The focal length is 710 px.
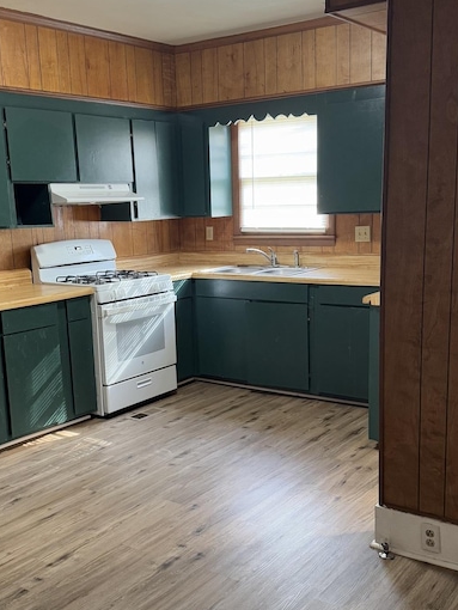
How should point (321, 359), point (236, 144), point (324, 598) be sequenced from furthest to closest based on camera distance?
point (236, 144), point (321, 359), point (324, 598)

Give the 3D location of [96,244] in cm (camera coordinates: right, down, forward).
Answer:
(-98, -44, 521)

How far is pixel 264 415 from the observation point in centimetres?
461

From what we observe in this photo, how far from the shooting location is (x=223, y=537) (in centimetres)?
294

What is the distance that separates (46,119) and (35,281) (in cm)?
106

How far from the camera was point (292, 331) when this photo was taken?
486cm

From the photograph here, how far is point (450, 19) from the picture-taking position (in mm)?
2443

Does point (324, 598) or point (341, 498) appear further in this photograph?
point (341, 498)

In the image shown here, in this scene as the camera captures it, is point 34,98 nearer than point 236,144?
Yes

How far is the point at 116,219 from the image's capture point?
535cm

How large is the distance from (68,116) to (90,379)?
177cm

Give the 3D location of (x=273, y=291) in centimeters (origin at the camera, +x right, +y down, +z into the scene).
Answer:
(30, -9, 490)

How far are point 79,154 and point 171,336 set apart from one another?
1.40 meters

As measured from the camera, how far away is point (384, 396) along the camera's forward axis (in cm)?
275

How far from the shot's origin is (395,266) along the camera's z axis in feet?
8.73

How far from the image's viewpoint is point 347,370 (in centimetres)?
467

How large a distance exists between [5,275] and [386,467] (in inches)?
115

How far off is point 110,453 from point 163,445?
32cm

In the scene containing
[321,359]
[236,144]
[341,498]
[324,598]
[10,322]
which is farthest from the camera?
[236,144]

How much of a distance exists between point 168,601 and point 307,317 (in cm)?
261

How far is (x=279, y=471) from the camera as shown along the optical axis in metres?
3.65

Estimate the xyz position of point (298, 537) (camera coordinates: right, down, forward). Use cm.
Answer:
(29, 98, 294)

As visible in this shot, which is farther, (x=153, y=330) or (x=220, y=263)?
(x=220, y=263)
